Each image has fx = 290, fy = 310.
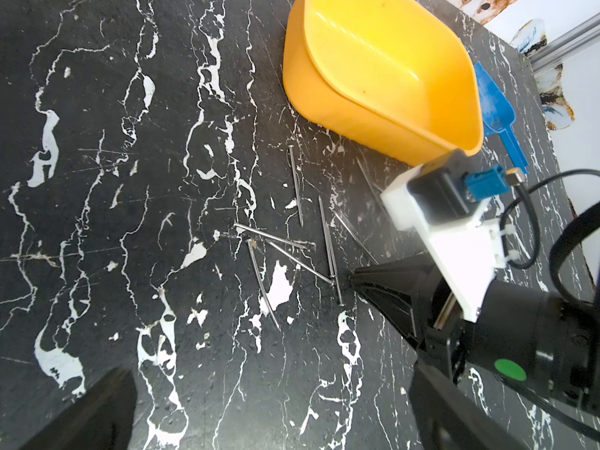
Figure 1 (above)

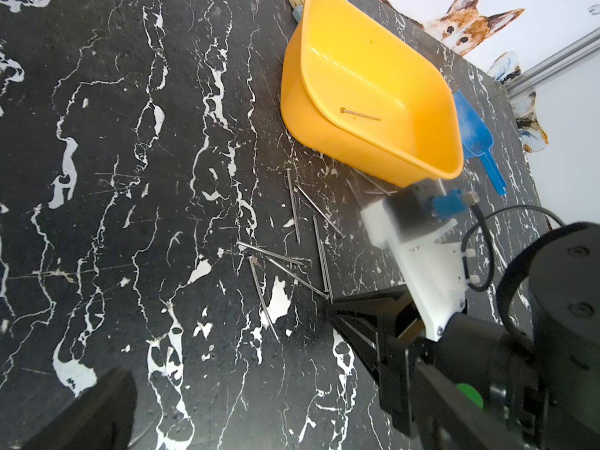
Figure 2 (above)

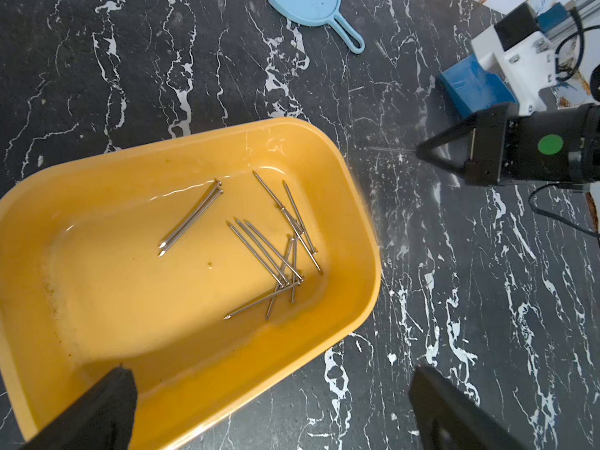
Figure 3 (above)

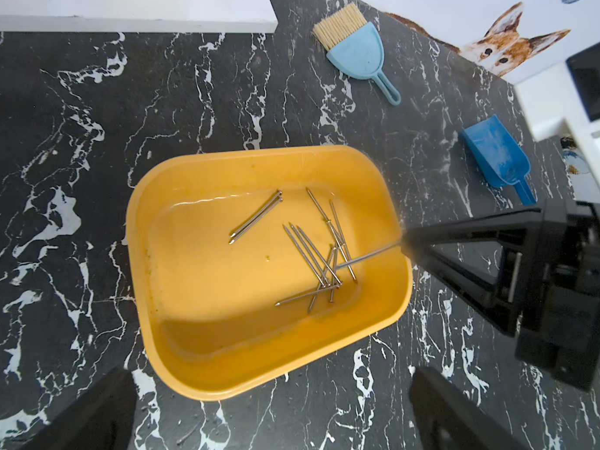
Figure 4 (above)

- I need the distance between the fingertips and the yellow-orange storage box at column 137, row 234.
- The yellow-orange storage box at column 137, row 234 is 143 millimetres away.
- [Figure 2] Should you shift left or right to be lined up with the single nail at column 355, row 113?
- Pretty sure it's right.
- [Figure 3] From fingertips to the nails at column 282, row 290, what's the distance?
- approx 168 millimetres
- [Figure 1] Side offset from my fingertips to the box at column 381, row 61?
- 138 millimetres to the right, approximately.
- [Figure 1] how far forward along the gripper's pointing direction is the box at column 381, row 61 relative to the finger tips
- 356 millimetres or so.
